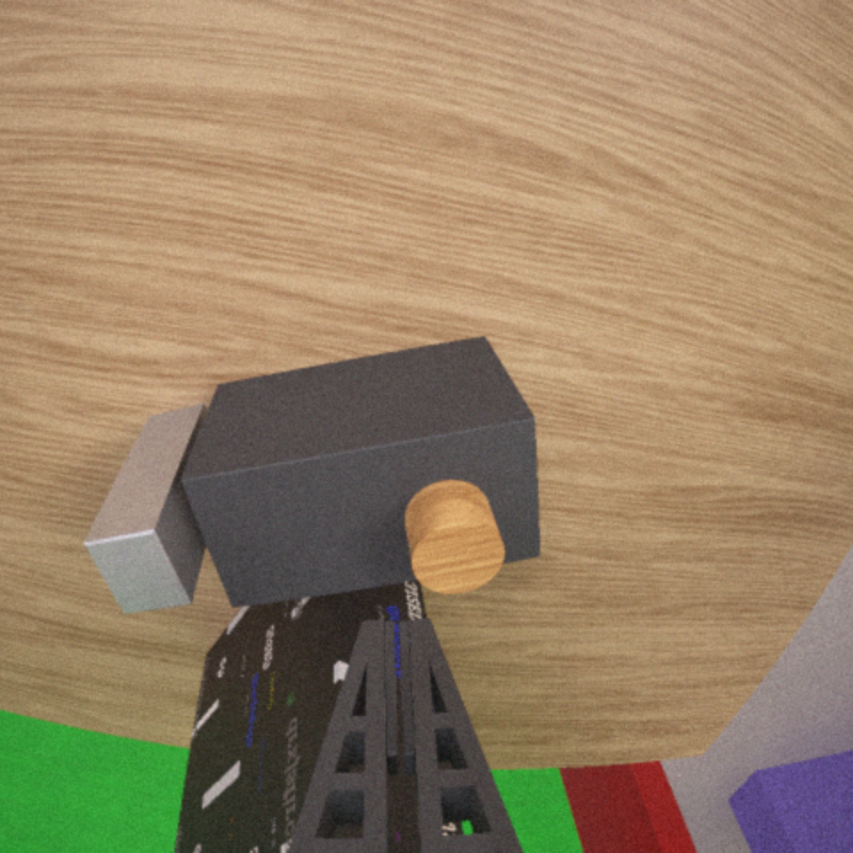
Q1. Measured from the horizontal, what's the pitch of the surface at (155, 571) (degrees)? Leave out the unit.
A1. 0

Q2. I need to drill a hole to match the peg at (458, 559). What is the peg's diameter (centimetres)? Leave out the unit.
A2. 3

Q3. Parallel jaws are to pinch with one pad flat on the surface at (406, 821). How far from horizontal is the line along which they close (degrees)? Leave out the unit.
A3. 0

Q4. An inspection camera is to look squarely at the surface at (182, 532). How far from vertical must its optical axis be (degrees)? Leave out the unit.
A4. 90

